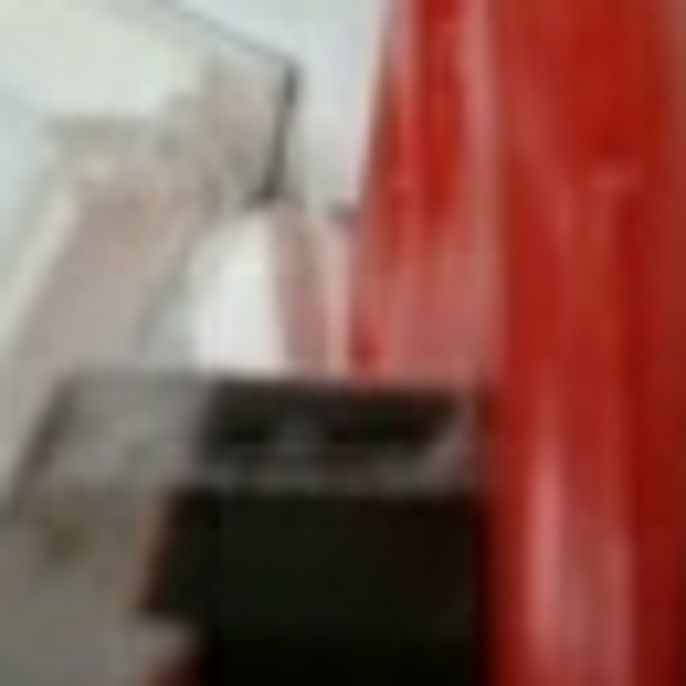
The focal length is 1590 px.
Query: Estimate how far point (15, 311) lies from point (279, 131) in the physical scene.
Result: 23 millimetres.
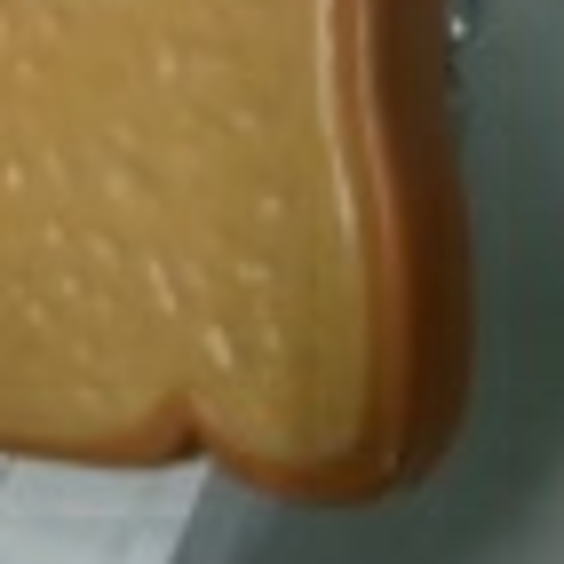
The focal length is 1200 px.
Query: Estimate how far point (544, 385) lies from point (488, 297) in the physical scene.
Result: 20 millimetres.
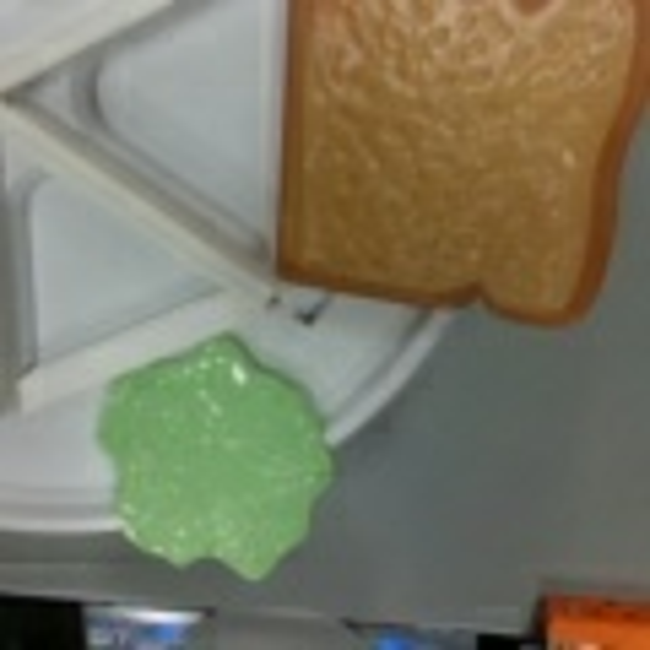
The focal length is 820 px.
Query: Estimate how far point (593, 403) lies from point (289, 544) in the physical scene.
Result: 141 millimetres.
